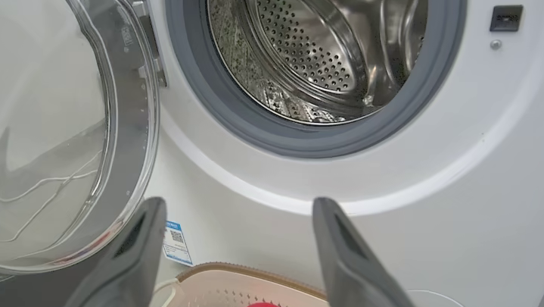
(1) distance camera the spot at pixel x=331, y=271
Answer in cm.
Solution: ~8.9 cm
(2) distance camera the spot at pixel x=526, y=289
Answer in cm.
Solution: ~45.1 cm
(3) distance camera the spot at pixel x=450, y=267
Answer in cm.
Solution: ~47.6 cm
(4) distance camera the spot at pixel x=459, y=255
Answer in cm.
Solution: ~46.2 cm
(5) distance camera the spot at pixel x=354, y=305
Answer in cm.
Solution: ~8.1 cm
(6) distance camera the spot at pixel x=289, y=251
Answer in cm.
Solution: ~58.1 cm
